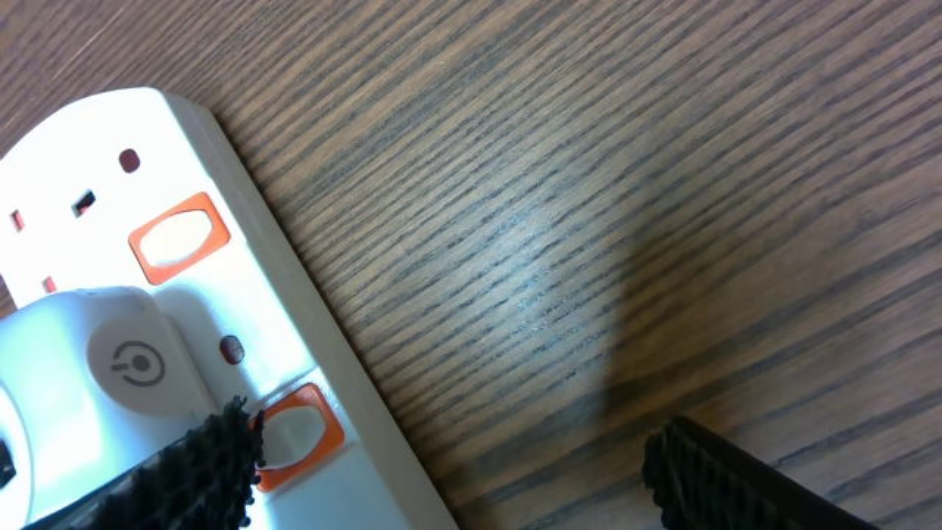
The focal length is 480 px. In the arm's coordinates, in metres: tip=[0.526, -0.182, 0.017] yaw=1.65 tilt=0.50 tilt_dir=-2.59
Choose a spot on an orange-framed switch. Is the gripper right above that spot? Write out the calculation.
Orange-framed switch: pixel (295, 432)
Going straight down, the gripper lands at: (491, 403)
Offset right in the image ≈ -0.039 m
Offset up in the image ≈ -0.003 m
Image right, in the arm's axes = (cos(yaw), sin(yaw)) = (cos(1.65), sin(1.65)) = (-0.079, 0.997)
Image up, in the arm's axes = (-sin(yaw), cos(yaw)) = (-0.997, -0.079)
Move = offset right × image right + offset up × image up = -0.039 × (-0.079, 0.997) + (-0.003) × (-0.997, -0.079) = (0.006, -0.039) m
Goal = tip + move = (0.526, -0.182) + (0.006, -0.039) = (0.532, -0.221) m
Length of the move = √(0.006² + (-0.039)²) = 0.039 m
Lined up (within 0.02 m)? 0.039 ≥ 0.02, so no
